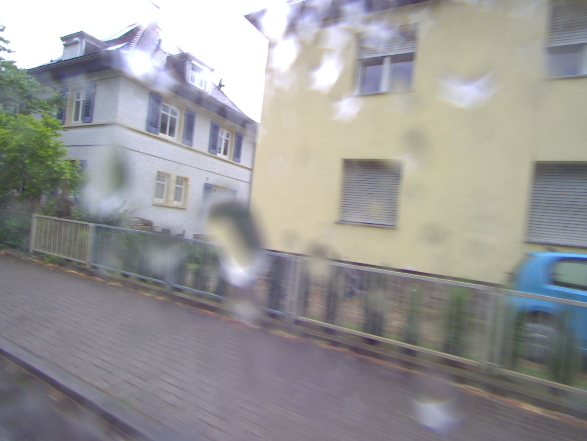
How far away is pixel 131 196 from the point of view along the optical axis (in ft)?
45.5

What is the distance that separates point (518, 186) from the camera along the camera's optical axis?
7.27 metres

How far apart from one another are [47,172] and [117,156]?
3873 millimetres

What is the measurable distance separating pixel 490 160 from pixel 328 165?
346 centimetres

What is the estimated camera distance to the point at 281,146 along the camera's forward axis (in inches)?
380

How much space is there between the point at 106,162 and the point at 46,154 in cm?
386

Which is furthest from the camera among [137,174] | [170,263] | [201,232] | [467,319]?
[201,232]

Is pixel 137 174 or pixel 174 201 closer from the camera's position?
pixel 137 174

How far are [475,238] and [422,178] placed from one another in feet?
5.29

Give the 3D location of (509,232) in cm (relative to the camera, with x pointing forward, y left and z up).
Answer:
(730, -420, -23)

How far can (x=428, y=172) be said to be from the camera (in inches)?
315

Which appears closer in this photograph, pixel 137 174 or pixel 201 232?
pixel 137 174

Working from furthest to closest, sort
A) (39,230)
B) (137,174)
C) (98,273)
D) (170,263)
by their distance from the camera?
1. (137,174)
2. (39,230)
3. (98,273)
4. (170,263)

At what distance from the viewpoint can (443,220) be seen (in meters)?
7.82

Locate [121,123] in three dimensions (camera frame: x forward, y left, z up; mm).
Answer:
(13202, 6359, 3440)

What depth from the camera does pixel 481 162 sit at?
7.57 m

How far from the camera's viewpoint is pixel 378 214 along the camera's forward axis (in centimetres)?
874

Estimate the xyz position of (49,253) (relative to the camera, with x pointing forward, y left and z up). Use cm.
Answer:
(817, 569, -73)

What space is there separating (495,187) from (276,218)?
5.00 m

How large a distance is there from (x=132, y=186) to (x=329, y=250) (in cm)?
893

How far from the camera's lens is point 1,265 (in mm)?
6945

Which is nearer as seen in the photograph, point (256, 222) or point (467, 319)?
point (467, 319)

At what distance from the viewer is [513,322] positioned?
403cm
